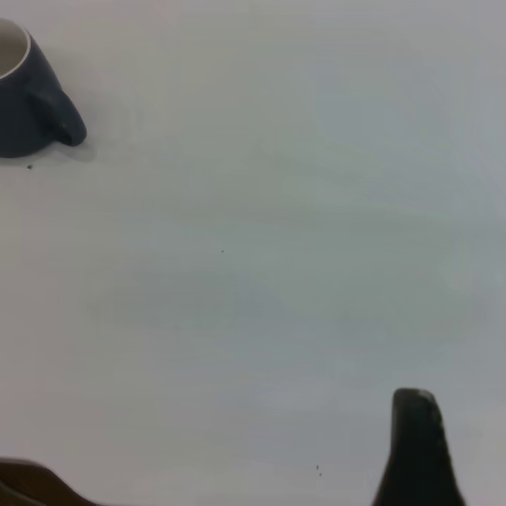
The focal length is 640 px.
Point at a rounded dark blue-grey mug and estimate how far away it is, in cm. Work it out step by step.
Location: (26, 113)
Opposite edges: (32, 37), (32, 152)
Apparent size = 152 - 37 = 115 px
True size: about 9.5 cm
Depth = focal length * true size / apparent size = 640 * 9.5 / 115 = 52.9 cm
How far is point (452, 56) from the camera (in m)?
0.625
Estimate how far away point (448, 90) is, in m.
0.605
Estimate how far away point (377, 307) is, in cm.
50.0
